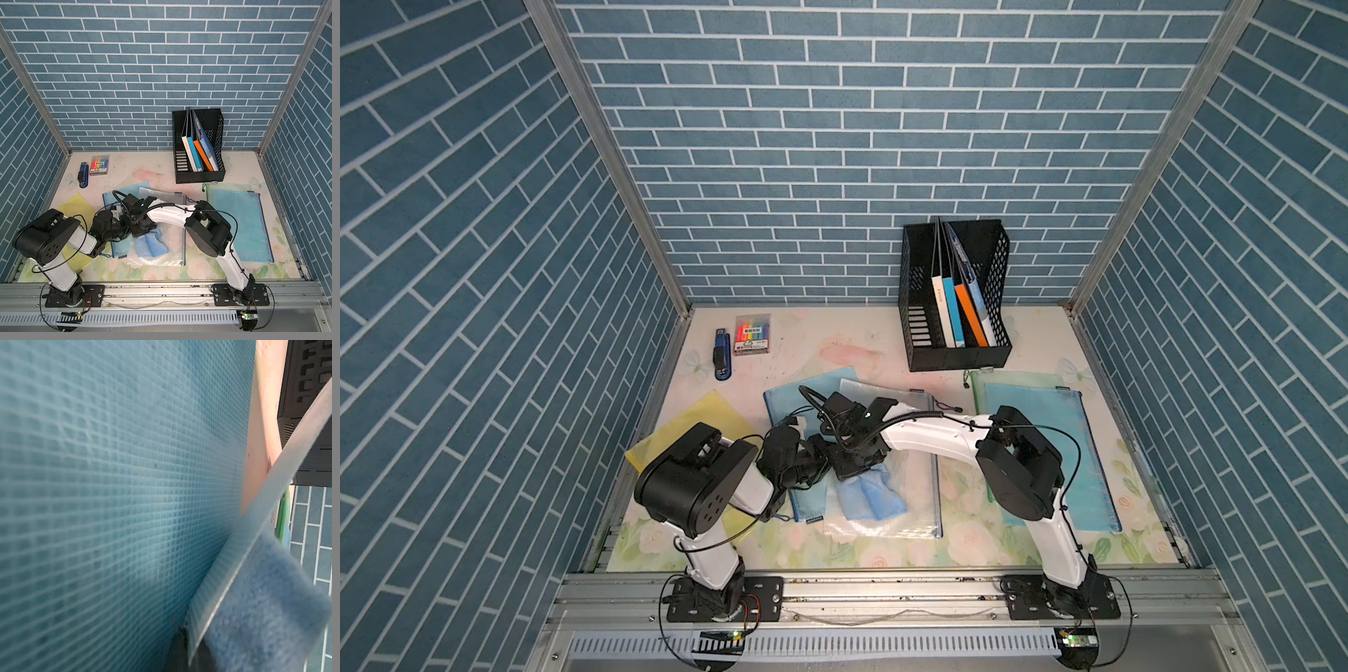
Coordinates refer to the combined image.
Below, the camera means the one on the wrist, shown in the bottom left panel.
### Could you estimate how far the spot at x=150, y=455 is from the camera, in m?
0.072 metres

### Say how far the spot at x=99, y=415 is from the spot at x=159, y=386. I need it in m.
0.024 metres

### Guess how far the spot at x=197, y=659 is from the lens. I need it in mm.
74 millimetres

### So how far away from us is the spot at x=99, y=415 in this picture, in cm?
5.7 centimetres

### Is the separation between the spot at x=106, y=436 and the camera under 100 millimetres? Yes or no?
yes

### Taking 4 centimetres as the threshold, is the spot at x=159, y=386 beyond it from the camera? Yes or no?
yes

